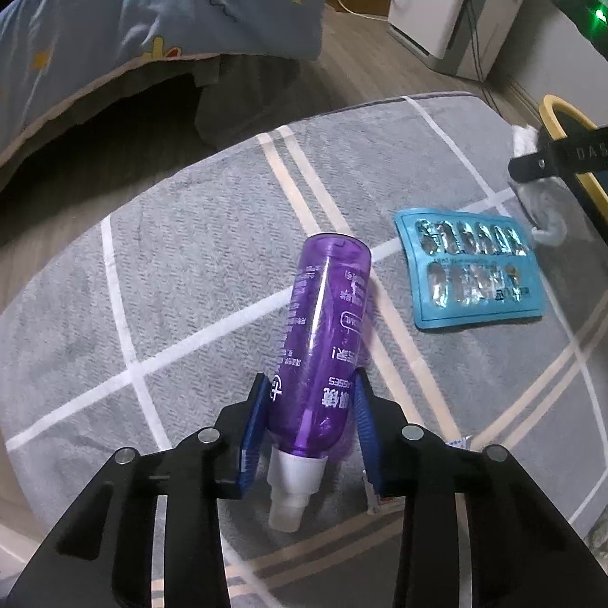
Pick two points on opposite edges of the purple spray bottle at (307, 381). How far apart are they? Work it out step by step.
Real size: about 3.0 cm
Edges: (274, 376), (351, 389)
Size in the image = sqrt((351 - 274)^2 + (389 - 376)^2) = 78 px
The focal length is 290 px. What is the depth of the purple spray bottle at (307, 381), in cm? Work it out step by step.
Depth = focal length * real size / size in the image = 290 * 3.0 / 78 = 11.2 cm
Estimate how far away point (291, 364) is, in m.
0.11
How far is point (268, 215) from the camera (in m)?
0.15
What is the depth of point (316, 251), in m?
0.12
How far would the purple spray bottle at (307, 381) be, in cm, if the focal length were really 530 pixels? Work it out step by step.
Depth = focal length * real size / size in the image = 530 * 3.0 / 78 = 20.4 cm
